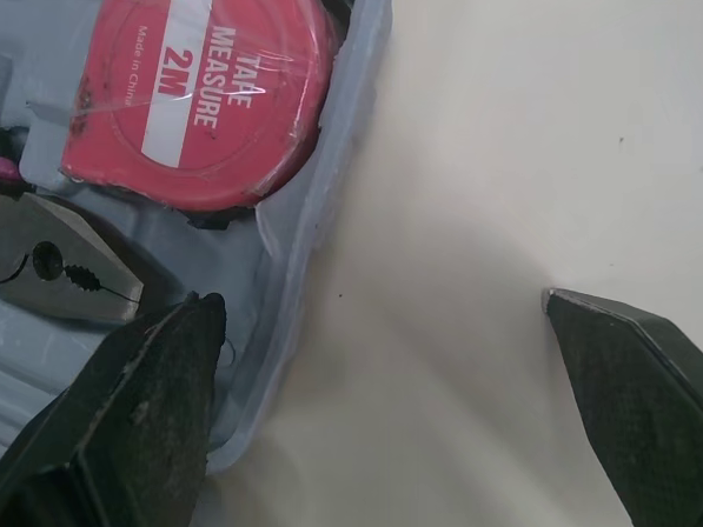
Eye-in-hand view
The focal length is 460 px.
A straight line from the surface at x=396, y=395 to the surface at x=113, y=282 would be 2.7 inches long.
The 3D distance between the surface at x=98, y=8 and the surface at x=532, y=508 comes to 5.7 inches.
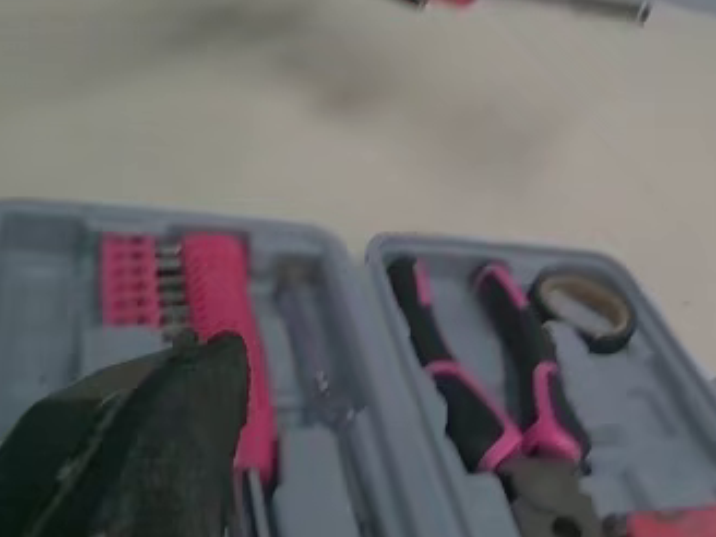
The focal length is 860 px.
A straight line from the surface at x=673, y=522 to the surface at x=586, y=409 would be 2.2 inches long.
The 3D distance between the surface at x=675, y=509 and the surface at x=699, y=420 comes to 2.3 inches.
